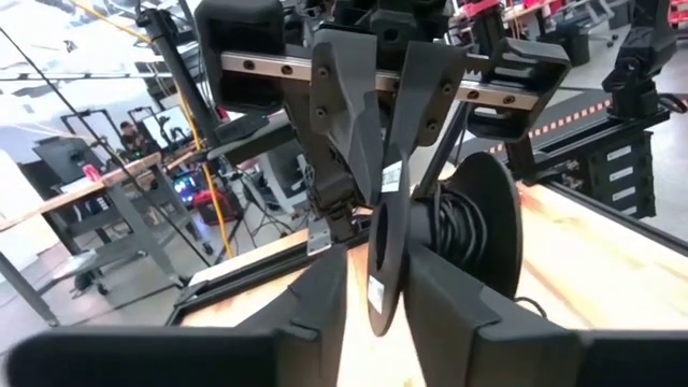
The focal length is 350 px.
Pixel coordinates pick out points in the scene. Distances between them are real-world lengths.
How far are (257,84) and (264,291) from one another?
52.9cm

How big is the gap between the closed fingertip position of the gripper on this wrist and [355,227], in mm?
578

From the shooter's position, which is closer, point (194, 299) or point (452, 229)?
point (452, 229)

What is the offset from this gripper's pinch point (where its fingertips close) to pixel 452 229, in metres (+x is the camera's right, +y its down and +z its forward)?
(0.024, -0.008, 0.004)

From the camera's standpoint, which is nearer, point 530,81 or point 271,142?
point 530,81

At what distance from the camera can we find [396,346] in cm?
42.0

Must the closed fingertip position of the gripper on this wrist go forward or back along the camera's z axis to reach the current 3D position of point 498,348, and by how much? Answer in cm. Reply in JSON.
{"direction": "back", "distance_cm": 5.4}

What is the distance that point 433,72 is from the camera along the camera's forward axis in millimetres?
162

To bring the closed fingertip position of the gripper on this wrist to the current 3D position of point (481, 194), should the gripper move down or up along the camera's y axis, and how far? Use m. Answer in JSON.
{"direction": "up", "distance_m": 0.020}

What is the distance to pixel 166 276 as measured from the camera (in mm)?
2997

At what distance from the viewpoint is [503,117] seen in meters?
0.213

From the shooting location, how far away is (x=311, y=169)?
62.2 cm

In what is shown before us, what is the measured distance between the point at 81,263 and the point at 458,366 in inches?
142.65

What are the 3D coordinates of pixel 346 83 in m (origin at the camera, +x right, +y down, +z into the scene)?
(0.000, -0.051, 0.158)

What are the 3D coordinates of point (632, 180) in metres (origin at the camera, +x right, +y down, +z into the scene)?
(0.549, -0.033, 0.662)

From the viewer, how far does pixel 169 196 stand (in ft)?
10.027

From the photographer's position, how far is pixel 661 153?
1889 mm

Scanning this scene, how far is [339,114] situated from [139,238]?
9.640 feet

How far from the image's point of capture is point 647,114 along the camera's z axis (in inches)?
25.20

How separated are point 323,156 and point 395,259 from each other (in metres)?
0.519

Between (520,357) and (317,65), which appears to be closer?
(520,357)

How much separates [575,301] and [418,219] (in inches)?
14.39

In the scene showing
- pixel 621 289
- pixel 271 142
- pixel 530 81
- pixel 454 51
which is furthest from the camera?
pixel 271 142

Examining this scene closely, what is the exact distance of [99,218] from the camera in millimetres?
2882

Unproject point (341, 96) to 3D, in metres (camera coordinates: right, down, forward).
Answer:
(-0.003, -0.047, 0.163)

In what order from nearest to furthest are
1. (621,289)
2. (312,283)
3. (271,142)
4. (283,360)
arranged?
(283,360), (312,283), (621,289), (271,142)

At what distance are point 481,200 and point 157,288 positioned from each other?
327.7 cm
